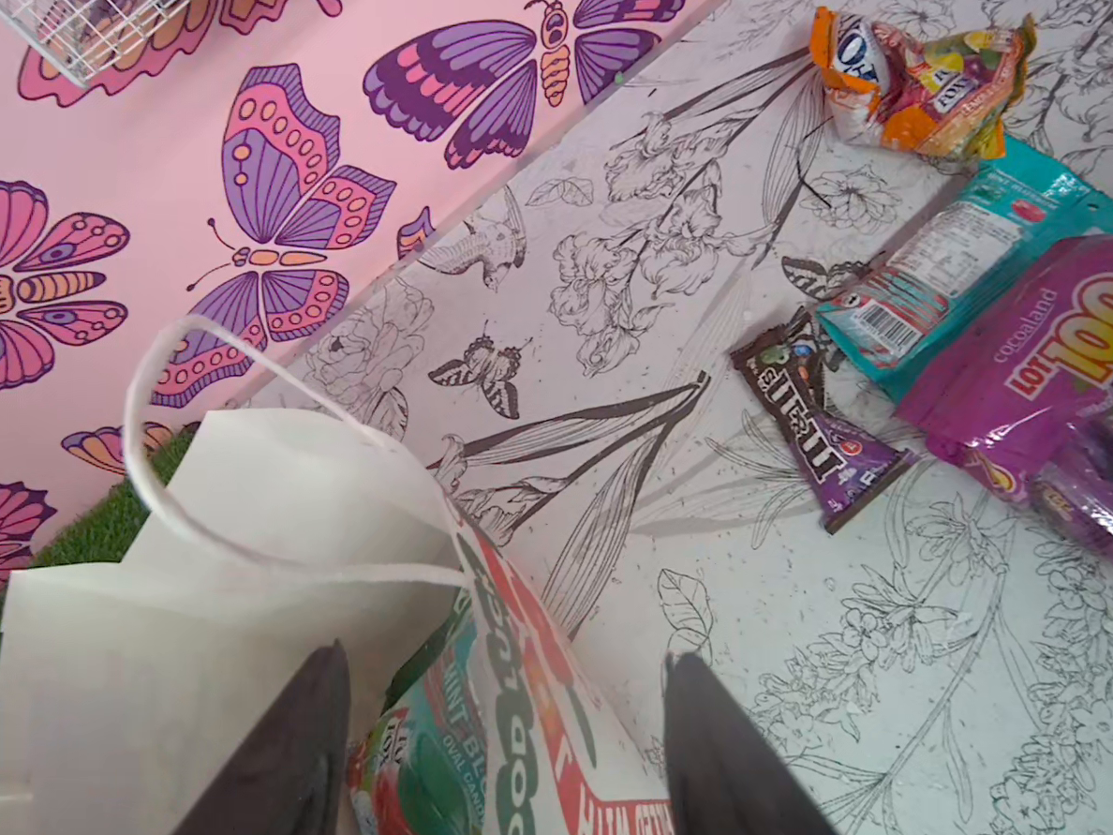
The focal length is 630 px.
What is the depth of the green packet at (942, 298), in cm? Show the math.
True size ~ 16.9 cm
Edges: (861, 370), (1079, 178)
Size in the image = sqrt((1079 - 861)**2 + (370 - 178)**2) = 290 px
Distance = focal length * true size / size in the image = 630 * 16.9 / 290 = 36.7 cm
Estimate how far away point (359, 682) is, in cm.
8.2
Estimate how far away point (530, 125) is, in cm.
63.8
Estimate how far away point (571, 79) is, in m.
0.63
